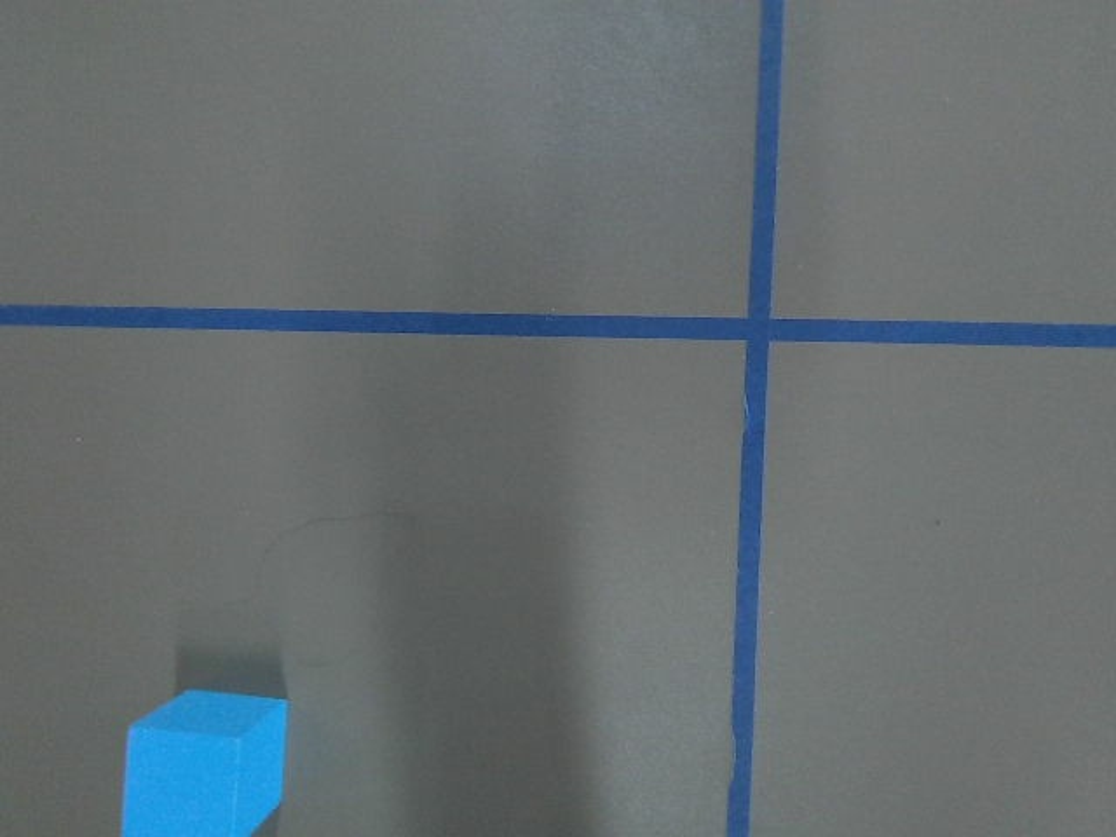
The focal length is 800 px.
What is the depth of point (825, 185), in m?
0.375
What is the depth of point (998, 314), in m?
0.371
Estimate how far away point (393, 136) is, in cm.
38.3
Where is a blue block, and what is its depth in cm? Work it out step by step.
Location: (203, 776)
Opposite edges: (127, 761), (281, 770)
Apparent size = sqrt((281 - 127)^2 + (770 - 761)^2) = 154 px
Real size ≈ 6.6 cm
Distance from the camera = focal length * real size / apparent size = 800 * 6.6 / 154 = 34.3 cm
